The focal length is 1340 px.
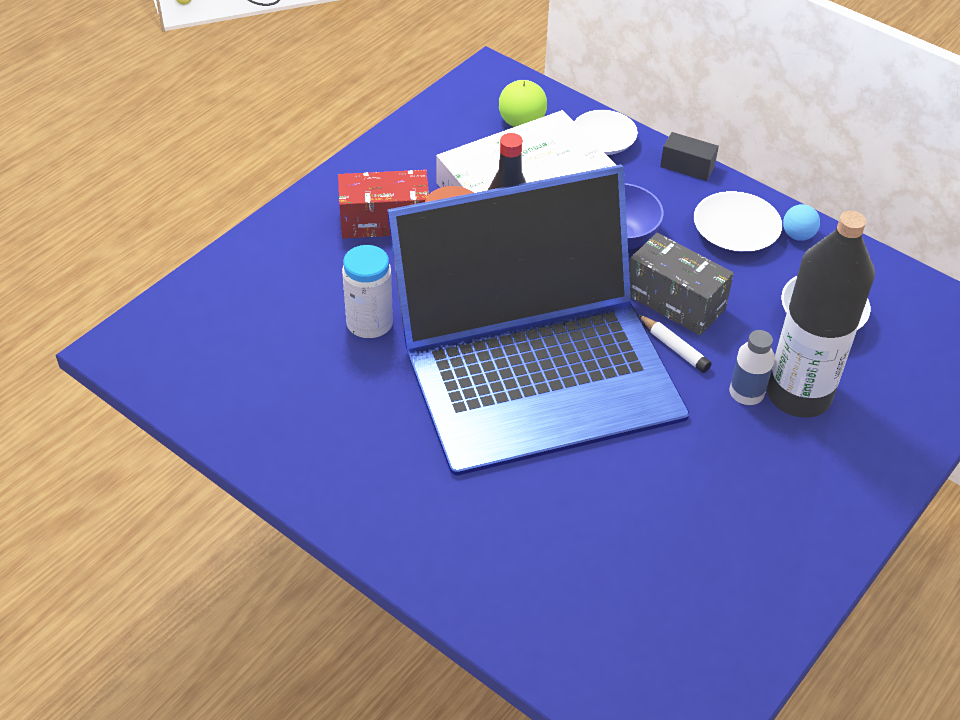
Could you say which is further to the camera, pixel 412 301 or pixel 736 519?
pixel 412 301

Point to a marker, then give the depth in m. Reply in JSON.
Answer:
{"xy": [677, 344], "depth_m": 1.817}

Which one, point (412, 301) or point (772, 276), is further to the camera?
point (772, 276)

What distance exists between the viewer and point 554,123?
206.4 centimetres

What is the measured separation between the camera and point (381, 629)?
2.24 metres

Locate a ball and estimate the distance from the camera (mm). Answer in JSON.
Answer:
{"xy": [801, 222], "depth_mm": 1945}

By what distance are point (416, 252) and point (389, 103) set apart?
1499 millimetres

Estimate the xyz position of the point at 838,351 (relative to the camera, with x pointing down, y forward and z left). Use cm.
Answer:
(-1.1, 166.6, -44.6)

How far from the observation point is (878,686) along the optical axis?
2187 millimetres

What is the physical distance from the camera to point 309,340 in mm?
1831

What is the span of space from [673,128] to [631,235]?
49.5cm

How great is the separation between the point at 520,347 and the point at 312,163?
135.4cm

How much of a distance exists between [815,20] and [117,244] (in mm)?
1523

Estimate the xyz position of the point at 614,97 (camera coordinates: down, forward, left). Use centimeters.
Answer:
(-48.0, 244.7, -24.6)

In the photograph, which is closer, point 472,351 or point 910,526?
point 910,526

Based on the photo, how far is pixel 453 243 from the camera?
5.786 ft

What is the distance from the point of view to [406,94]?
319.7 cm

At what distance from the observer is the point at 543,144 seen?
2030 millimetres

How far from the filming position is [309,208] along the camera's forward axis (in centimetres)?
200.8
